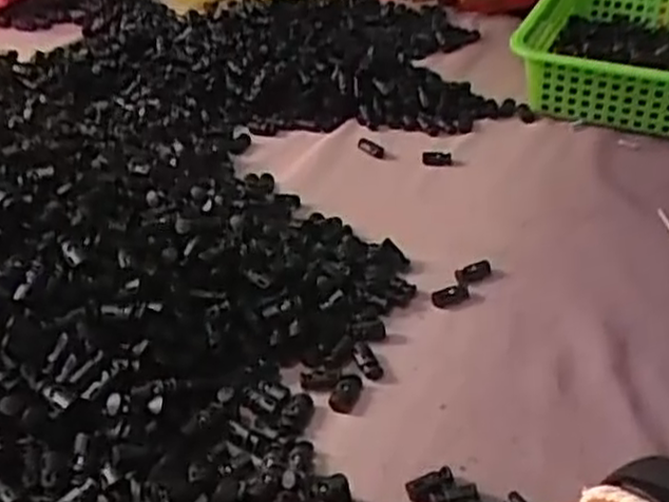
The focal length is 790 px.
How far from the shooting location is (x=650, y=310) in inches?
22.84

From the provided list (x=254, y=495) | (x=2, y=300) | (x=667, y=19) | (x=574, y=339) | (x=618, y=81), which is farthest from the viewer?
(x=667, y=19)

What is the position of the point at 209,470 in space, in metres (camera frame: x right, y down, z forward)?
(-0.070, 0.123, 0.448)

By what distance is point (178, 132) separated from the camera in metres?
0.75

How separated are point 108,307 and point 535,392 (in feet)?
0.91

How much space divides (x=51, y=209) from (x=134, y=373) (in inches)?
5.09

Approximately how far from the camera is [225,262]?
550mm

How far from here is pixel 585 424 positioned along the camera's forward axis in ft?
1.62

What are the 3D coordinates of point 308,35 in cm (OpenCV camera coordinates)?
(-2.9, -24.4, 89.9)

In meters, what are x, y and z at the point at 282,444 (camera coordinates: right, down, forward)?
(-0.031, 0.115, 0.474)

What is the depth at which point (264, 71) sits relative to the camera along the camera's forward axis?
2.760 feet

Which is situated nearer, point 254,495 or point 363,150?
point 254,495

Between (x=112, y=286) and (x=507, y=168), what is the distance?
39.1 cm

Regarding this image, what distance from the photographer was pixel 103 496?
43.0 cm

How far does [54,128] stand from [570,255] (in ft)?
1.44

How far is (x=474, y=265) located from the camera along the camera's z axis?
1.995ft

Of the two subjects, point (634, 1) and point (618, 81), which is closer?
point (618, 81)

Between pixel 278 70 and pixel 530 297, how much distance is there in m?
0.40

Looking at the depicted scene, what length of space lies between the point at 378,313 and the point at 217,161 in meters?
0.24

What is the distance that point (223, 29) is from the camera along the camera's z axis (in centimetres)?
87.8

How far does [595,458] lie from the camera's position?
474mm

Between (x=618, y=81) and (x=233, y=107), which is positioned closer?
(x=618, y=81)

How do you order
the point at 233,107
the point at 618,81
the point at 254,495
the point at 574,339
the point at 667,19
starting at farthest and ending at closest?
the point at 667,19 > the point at 233,107 > the point at 618,81 > the point at 574,339 > the point at 254,495
